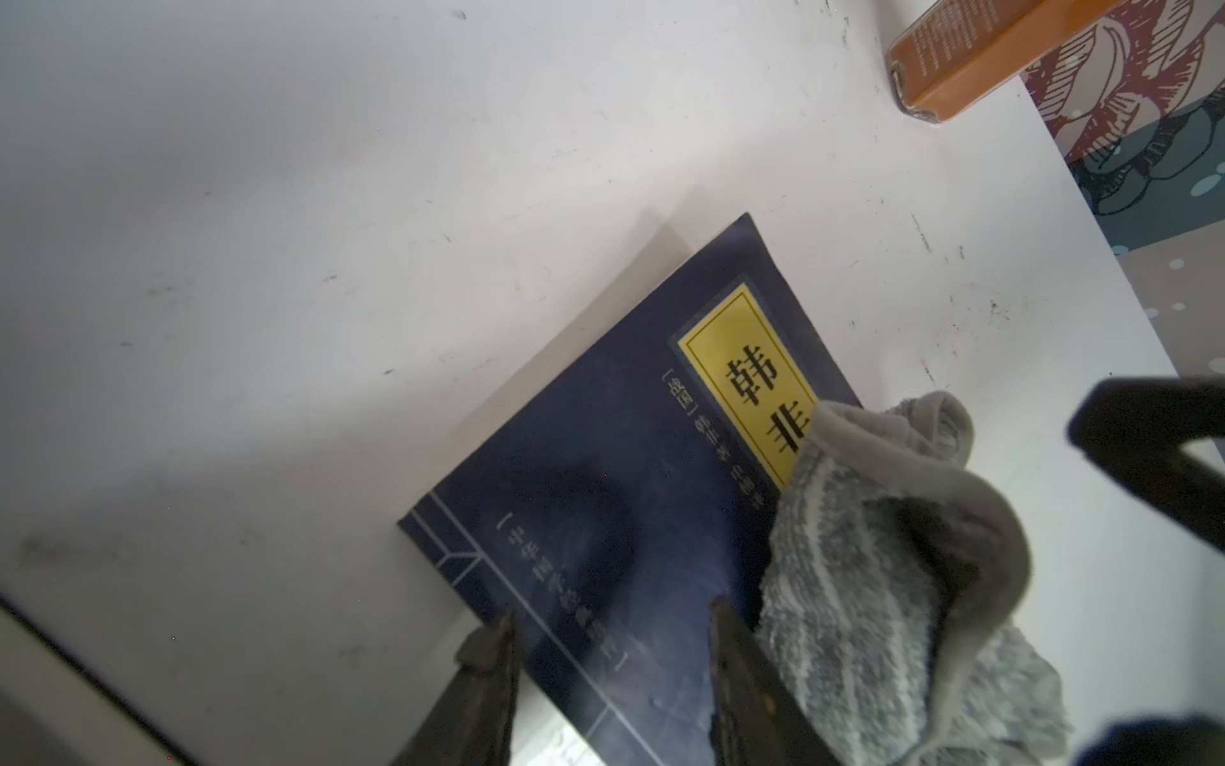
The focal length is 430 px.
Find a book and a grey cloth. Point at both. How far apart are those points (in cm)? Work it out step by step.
Book: at (596, 478), depth ~ 11.8 cm
Grey cloth: at (881, 563), depth ~ 10.0 cm
Offset in the image plane ~ 6.9 cm
Depth offset = 11.8 - 10.0 = 1.8 cm
Total distance = sqrt(offset in the image plane**2 + depth offset**2) = sqrt(6.9**2 + 1.8**2) = 7.1 cm
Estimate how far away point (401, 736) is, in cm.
9.9
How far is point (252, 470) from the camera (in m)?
0.10
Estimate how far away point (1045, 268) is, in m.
0.28
